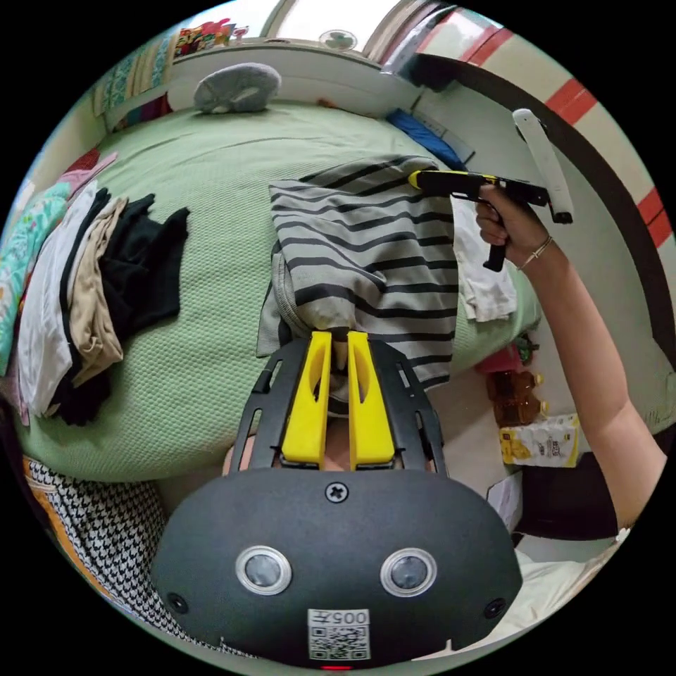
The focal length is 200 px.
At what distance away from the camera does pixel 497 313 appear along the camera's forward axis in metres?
0.390

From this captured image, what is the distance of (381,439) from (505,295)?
23.07 inches

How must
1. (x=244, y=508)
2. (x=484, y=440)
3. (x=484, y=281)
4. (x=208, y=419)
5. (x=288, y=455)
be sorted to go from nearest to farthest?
(x=244, y=508), (x=288, y=455), (x=208, y=419), (x=484, y=281), (x=484, y=440)

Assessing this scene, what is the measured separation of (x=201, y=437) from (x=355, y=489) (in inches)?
9.80

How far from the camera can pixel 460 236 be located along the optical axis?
34.8cm

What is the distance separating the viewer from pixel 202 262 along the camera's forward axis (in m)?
0.231

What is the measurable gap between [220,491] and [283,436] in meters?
0.031

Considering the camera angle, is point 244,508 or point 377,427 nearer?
point 244,508

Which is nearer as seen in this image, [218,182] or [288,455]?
[288,455]

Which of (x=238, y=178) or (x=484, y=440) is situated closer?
(x=238, y=178)

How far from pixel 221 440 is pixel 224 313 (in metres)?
0.165

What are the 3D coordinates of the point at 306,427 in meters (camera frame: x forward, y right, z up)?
(0.070, -0.013, -0.032)

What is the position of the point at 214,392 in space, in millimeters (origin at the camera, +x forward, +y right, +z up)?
(211, -155, -62)

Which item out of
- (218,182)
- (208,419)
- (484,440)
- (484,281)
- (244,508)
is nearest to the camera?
(244,508)

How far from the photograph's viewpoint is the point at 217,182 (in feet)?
0.875

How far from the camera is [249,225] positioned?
267 millimetres

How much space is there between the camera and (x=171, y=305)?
0.204 meters

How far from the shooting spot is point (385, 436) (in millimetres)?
68

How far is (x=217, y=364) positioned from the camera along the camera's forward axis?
0.219 m

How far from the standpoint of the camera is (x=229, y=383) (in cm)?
21.8

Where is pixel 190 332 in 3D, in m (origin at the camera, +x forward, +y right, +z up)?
(0.213, -0.194, 0.014)

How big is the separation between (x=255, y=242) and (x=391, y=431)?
11.94 inches

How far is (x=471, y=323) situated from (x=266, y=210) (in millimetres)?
451
